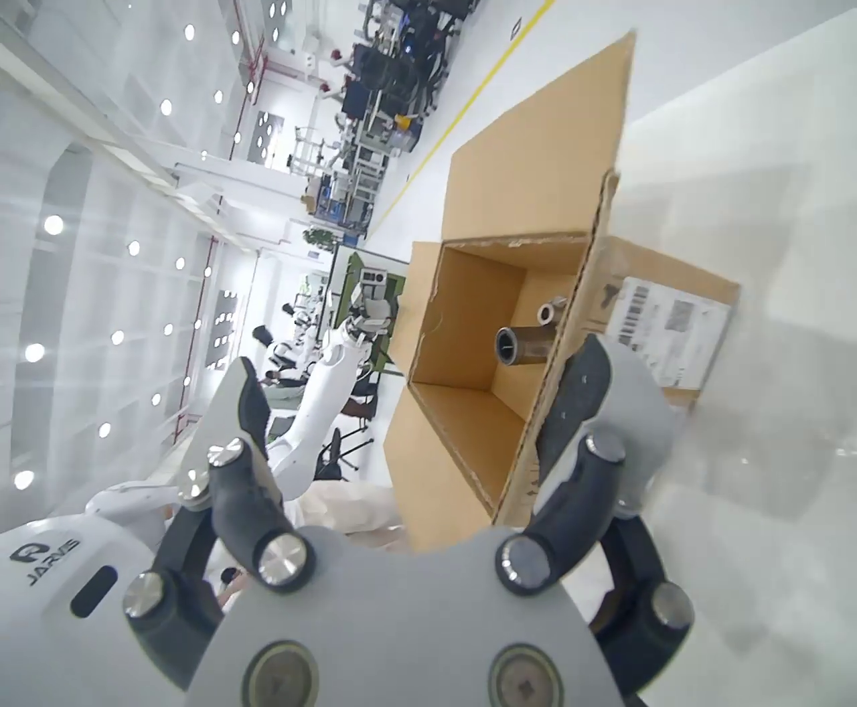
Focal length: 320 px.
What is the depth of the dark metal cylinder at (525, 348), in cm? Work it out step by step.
Actual size ≈ 4.5 cm
Edge pixels: (524, 327), (527, 363)
Size in the image = √((527 − 524)² + (363 − 327)²) = 36 px
Depth = focal length × actual size / size in the image = 320 × 4.5 / 36 = 40.0 cm
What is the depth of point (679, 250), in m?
0.299
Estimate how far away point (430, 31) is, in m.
3.747
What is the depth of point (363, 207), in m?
5.872
